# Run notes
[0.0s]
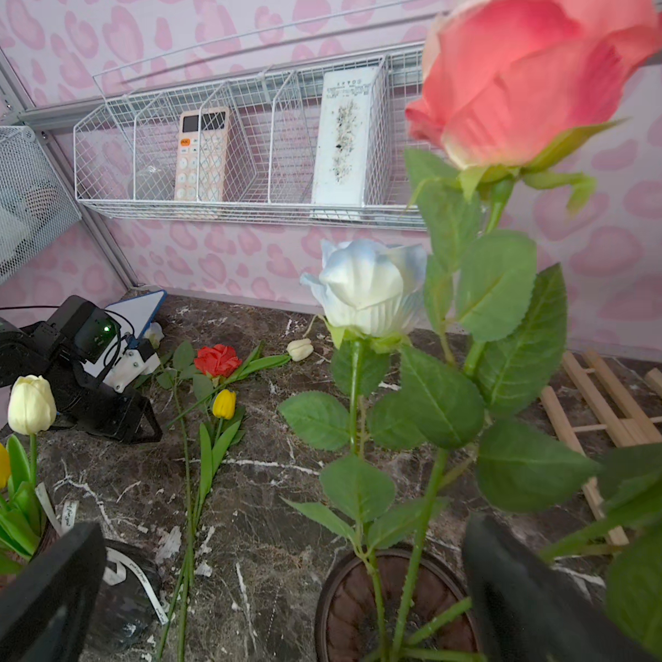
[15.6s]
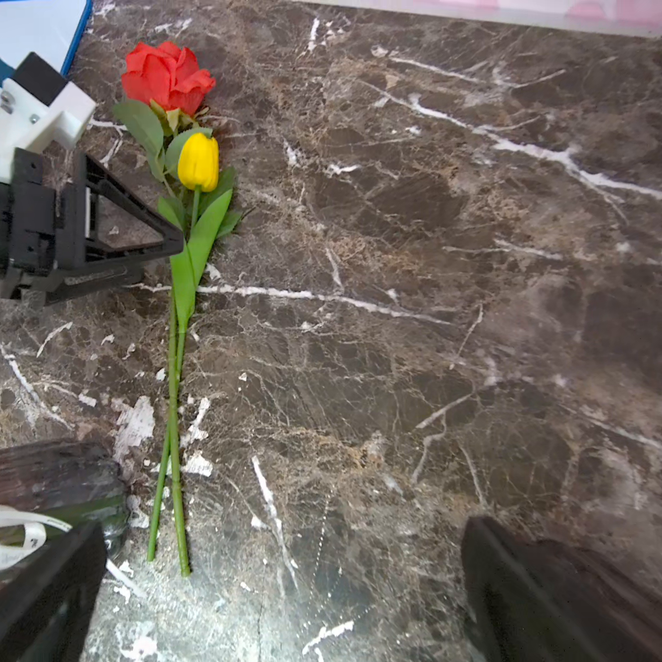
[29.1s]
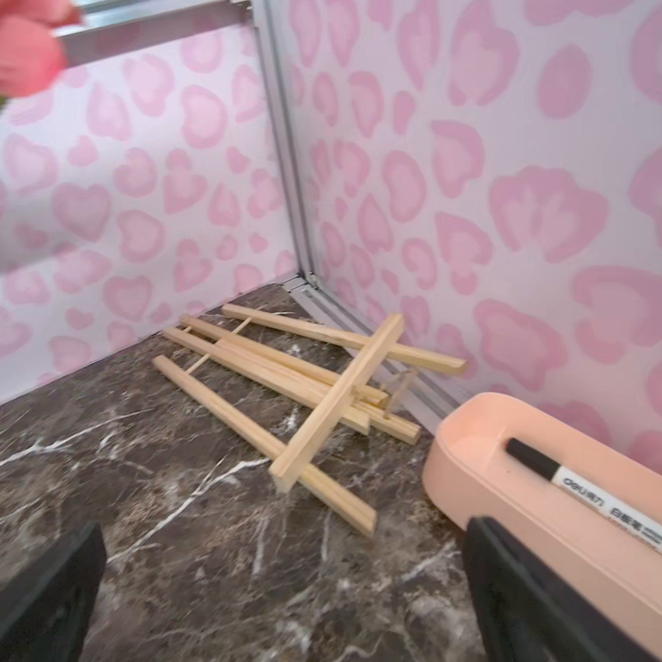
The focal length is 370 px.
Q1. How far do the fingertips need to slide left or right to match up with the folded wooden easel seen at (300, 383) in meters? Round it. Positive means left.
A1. -0.02

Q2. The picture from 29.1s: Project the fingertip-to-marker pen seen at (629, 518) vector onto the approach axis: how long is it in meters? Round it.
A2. 0.12

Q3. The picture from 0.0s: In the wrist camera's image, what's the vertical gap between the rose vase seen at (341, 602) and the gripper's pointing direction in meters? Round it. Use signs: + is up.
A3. -0.16

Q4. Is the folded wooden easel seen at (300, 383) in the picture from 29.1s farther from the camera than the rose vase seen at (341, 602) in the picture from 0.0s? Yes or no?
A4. Yes

